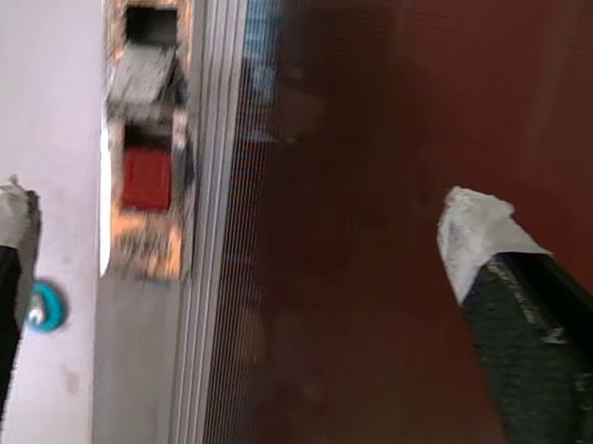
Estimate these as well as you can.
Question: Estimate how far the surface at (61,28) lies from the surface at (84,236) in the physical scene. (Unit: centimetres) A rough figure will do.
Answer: Roughly 17 cm.

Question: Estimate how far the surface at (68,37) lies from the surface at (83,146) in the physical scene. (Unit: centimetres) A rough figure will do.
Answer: Roughly 9 cm.

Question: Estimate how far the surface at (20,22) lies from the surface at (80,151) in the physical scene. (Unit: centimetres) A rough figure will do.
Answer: Roughly 12 cm.

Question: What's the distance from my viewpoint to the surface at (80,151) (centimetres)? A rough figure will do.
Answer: Roughly 49 cm.

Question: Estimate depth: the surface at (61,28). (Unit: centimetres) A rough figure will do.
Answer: Roughly 46 cm.

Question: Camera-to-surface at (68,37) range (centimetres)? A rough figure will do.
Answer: Roughly 46 cm.

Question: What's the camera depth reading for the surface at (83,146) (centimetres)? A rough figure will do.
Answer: Roughly 48 cm.

